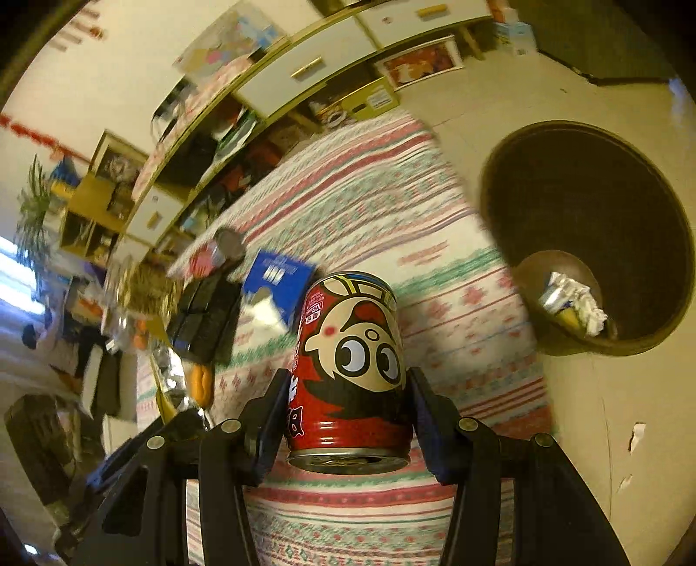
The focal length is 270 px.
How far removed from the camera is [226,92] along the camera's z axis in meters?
0.620

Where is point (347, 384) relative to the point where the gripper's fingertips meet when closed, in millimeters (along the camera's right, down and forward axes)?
(-2, -10, -40)

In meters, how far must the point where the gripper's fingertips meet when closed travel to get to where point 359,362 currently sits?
0.039

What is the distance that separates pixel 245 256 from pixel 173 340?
5.57 inches

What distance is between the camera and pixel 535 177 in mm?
241

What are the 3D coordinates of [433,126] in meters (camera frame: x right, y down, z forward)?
(0.242, -0.522, 0.627)

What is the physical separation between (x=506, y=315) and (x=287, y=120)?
1.054 meters

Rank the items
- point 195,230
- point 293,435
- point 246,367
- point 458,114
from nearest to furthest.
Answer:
point 293,435, point 246,367, point 458,114, point 195,230

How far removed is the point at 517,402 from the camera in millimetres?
139

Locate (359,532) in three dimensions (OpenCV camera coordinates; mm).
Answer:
(8, 175, 153)

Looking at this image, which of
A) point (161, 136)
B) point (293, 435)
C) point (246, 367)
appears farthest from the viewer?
point (161, 136)

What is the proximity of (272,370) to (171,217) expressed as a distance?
1.192 m

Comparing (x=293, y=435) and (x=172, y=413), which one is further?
(x=172, y=413)

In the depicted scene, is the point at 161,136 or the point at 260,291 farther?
the point at 161,136

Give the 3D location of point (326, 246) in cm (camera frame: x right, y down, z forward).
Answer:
(-2.2, -5.7, 25.1)

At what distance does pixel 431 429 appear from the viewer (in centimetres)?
7.5

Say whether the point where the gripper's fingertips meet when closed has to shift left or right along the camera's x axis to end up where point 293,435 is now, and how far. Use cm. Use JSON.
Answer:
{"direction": "left", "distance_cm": 2.1}

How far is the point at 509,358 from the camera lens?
5.90 inches

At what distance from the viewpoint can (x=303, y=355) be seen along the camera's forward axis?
0.340 ft

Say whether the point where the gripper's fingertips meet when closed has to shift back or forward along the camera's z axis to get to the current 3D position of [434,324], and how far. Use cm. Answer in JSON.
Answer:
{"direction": "forward", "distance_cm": 5.2}

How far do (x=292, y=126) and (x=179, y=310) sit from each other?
911 millimetres

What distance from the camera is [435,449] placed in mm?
70

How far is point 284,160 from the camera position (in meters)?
0.967

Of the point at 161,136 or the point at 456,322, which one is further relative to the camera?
the point at 161,136

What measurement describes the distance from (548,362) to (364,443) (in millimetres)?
435

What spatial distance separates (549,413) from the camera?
125mm

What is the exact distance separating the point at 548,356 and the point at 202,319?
0.513m
